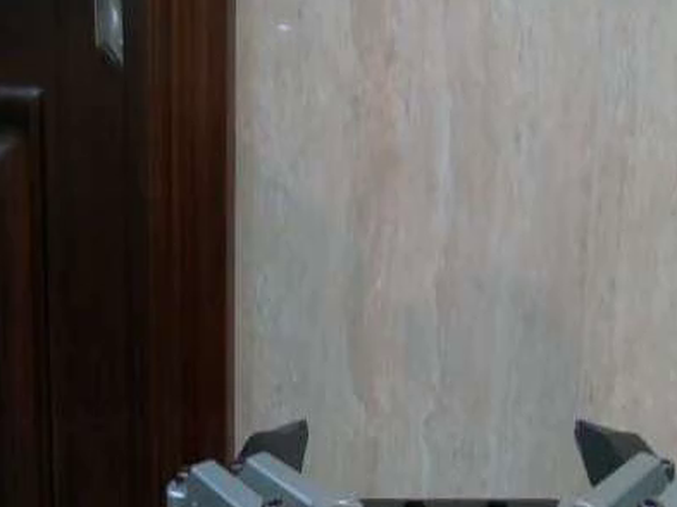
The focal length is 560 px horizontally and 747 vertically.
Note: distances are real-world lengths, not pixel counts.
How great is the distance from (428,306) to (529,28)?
0.15 meters

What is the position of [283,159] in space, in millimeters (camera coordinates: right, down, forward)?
(-34, -47, 378)

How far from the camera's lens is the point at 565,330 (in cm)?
36.9

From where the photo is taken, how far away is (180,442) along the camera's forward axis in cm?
38.4

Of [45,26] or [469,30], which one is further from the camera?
[45,26]

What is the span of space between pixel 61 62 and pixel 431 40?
1.030 feet

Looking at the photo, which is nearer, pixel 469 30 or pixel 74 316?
pixel 469 30

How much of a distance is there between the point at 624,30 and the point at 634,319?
0.15 meters

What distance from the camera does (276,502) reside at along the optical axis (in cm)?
12.8

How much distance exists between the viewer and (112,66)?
1.592ft

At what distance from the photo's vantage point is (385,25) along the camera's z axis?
0.36 m

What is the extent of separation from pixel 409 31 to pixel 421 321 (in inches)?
5.70

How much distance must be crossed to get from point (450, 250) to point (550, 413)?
0.11m

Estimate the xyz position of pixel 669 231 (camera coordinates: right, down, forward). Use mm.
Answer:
(228, -11, 356)

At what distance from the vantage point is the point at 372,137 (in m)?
0.37

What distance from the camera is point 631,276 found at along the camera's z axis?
362mm

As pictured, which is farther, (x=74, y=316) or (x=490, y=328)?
(x=74, y=316)

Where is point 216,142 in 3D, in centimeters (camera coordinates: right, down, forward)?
(-7.4, -5.2, 36.1)

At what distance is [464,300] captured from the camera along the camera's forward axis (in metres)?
0.38

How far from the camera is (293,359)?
389 mm

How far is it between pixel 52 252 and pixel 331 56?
0.949ft
